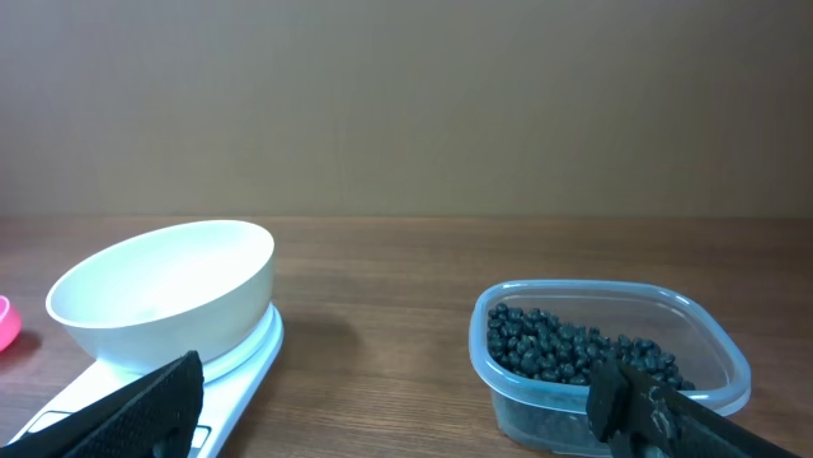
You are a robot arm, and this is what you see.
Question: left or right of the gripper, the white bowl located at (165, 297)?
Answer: Left.

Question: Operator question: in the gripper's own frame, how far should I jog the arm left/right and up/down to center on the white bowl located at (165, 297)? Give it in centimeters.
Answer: To center the white bowl located at (165, 297) on the tool axis, the gripper moves 22.7 cm to the left and 15.0 cm down.

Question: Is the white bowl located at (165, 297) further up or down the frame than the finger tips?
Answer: The white bowl located at (165, 297) is further up in the frame.

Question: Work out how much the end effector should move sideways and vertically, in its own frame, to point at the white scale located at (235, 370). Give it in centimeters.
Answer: Go 13.4 cm to the left and 16.7 cm down.

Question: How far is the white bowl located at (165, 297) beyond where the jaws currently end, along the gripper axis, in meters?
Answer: Approx. 0.254 m.

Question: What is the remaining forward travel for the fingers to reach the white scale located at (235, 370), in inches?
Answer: 7.0 in more.

